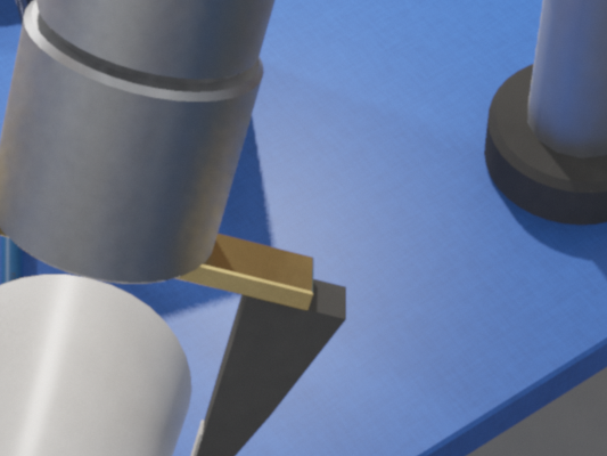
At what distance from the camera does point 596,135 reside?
2.551 ft

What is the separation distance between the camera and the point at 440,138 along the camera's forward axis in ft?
2.783

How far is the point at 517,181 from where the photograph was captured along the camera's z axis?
0.798 m

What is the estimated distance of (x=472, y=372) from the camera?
750 millimetres

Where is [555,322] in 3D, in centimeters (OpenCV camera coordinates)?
(12.9, 4.8, 76.8)

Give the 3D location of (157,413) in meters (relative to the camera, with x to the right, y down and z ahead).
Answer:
(-0.042, 0.054, 0.433)

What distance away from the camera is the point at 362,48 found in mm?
894

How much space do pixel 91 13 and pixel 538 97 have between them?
1.593 feet

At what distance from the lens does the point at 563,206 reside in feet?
2.601

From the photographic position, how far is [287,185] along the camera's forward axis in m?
0.829

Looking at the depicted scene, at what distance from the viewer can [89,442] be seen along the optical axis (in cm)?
40.0

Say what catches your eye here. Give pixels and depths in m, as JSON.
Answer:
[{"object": "cup", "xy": [44, 444], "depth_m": 0.393}]

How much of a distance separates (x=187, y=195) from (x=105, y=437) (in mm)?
88
